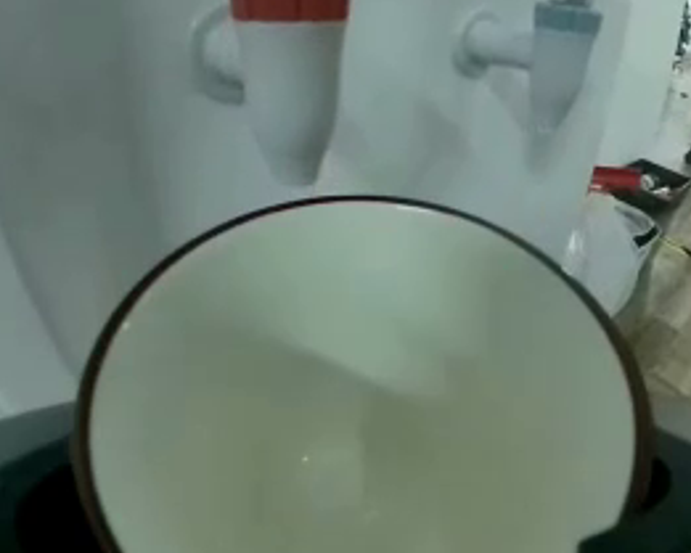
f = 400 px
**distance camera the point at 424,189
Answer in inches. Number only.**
7.0

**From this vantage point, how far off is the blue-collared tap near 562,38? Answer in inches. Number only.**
4.2

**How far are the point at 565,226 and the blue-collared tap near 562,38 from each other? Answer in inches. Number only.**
5.8

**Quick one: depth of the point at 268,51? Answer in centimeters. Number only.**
6.1

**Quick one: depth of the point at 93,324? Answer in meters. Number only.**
0.123

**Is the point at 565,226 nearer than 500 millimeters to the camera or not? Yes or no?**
Yes.

